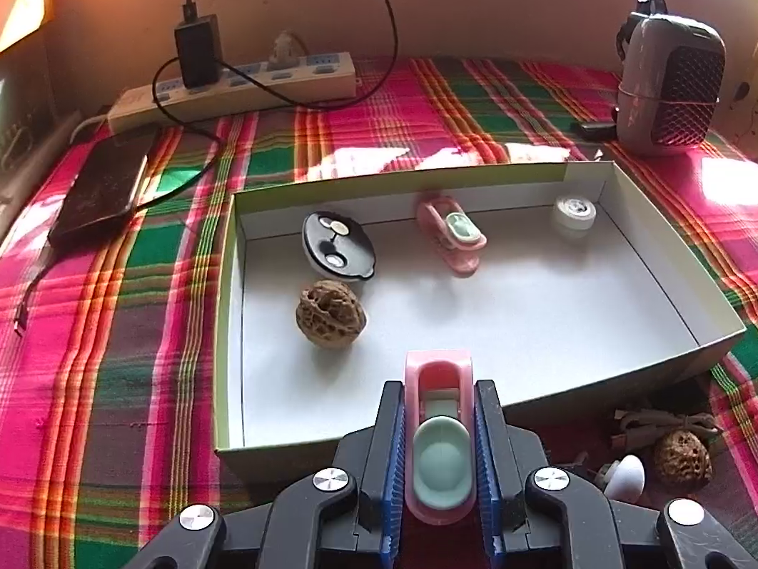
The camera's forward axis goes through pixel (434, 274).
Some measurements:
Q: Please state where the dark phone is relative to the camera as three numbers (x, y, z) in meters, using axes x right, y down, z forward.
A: -0.239, -0.047, 0.236
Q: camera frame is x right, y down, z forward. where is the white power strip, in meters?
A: -0.109, -0.189, 0.369
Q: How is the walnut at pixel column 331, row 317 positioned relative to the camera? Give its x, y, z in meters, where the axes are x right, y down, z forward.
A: -0.045, 0.015, 0.184
